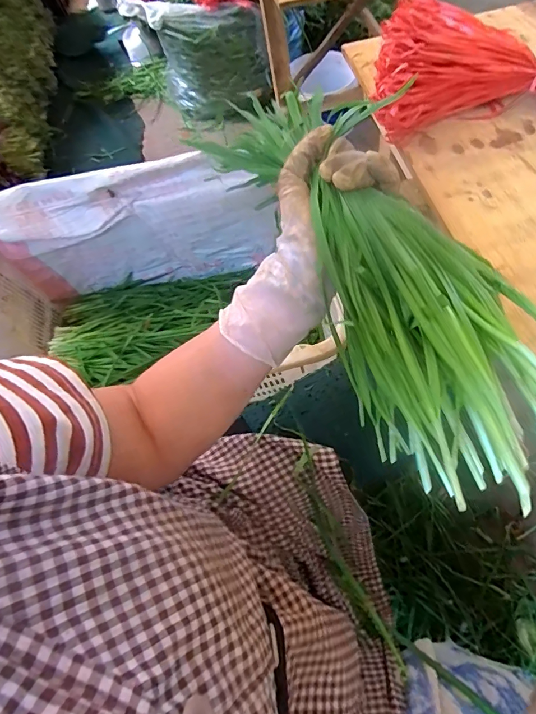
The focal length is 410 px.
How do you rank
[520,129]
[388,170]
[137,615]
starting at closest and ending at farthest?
[137,615], [388,170], [520,129]

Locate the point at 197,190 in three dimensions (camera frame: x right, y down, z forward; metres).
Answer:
(-0.141, -0.352, 0.858)

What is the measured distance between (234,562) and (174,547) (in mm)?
81

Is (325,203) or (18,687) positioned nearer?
(18,687)

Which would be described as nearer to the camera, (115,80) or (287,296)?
(287,296)

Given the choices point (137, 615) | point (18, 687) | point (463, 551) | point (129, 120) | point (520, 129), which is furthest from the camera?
point (129, 120)

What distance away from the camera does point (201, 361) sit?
13.55 inches

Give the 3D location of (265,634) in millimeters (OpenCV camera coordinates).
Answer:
(1, 187, 293)

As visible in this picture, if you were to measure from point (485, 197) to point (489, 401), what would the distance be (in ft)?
1.026

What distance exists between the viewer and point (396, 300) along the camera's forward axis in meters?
0.258

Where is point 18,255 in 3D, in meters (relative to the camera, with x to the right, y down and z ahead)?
(-0.512, -0.220, 0.921)

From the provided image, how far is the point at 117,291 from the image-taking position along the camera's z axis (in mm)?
1048

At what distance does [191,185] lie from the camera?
0.852 metres

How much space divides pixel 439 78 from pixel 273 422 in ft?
1.490

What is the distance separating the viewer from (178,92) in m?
1.529

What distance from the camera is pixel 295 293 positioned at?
1.015ft

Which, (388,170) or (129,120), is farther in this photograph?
(129,120)

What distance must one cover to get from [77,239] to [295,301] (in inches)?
29.22

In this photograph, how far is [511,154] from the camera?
43.9 centimetres

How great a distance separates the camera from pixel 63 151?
60.09 inches

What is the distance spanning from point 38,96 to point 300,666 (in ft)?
6.653

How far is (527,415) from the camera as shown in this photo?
844mm

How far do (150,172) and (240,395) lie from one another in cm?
66.3
